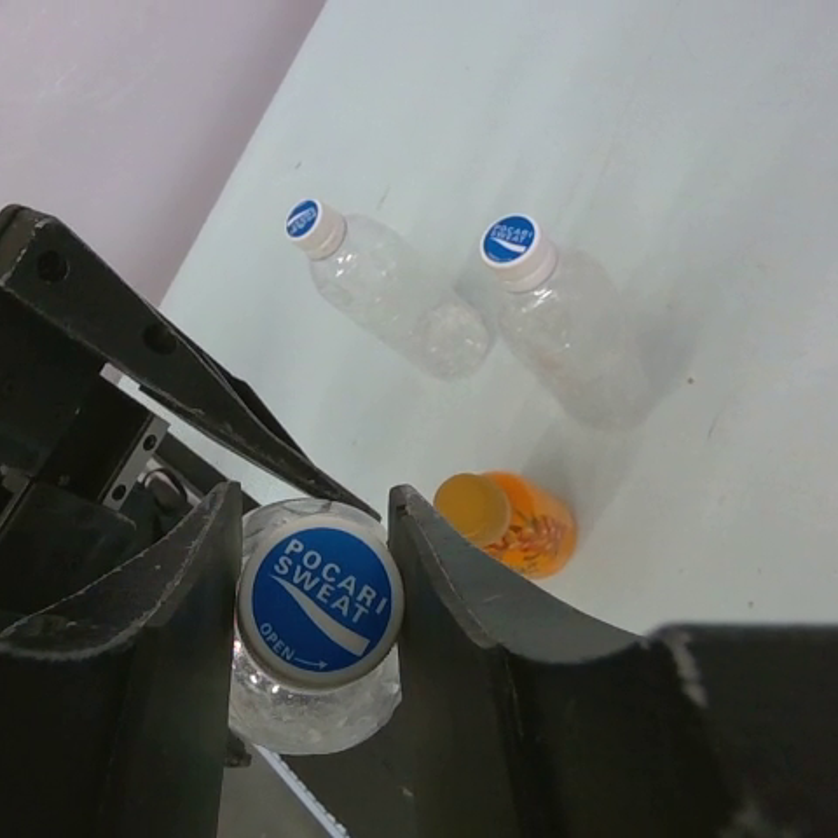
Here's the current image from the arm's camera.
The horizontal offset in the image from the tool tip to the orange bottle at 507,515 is 108 millimeters to the right.
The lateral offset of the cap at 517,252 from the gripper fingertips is 90 millimeters to the right.
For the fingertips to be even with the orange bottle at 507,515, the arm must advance 126 millimeters.
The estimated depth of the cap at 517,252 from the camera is 310 millimeters.
